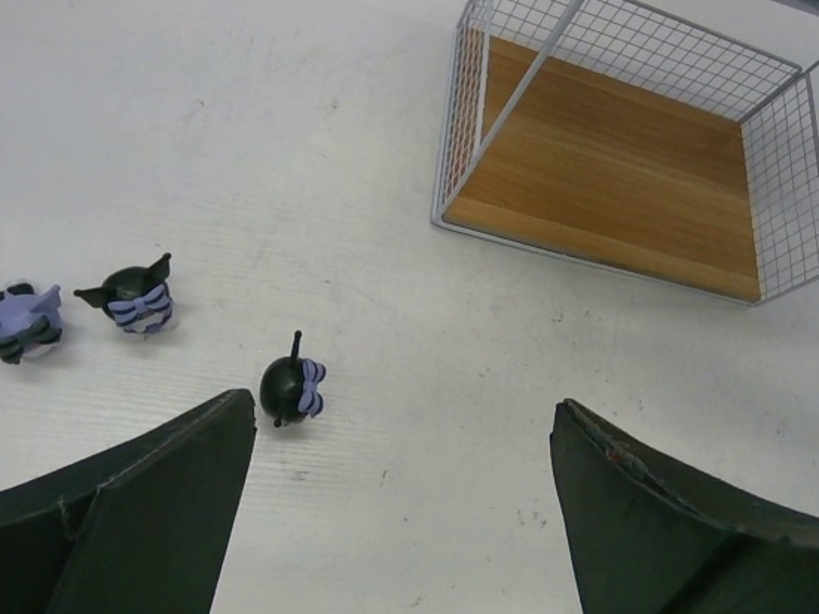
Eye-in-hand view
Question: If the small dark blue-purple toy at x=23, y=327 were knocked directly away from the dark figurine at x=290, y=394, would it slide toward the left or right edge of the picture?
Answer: left

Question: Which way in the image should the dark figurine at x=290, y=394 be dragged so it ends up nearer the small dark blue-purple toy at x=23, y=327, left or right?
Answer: left

